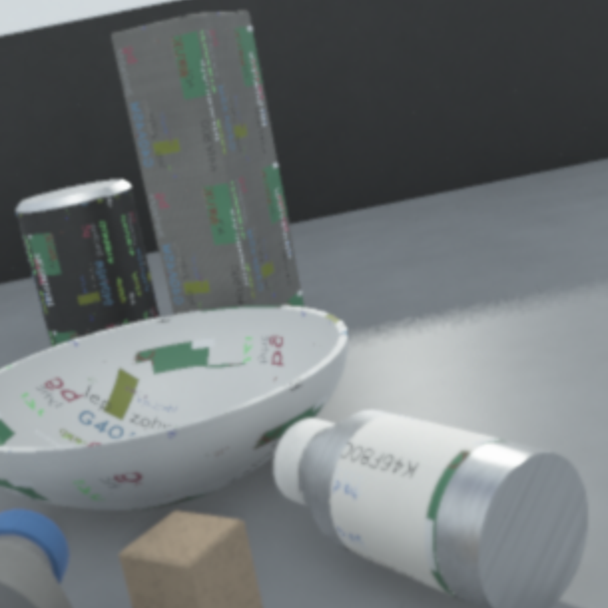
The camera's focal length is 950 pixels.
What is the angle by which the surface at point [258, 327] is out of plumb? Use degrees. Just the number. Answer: 21
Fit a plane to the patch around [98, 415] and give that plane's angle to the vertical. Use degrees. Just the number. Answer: 55
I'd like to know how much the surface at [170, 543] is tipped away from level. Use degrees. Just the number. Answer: 0
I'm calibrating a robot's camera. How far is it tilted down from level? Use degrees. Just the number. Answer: 14
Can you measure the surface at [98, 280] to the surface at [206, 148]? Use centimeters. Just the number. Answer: 14.3
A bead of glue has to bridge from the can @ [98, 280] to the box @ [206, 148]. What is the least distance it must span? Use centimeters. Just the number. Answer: 6.2
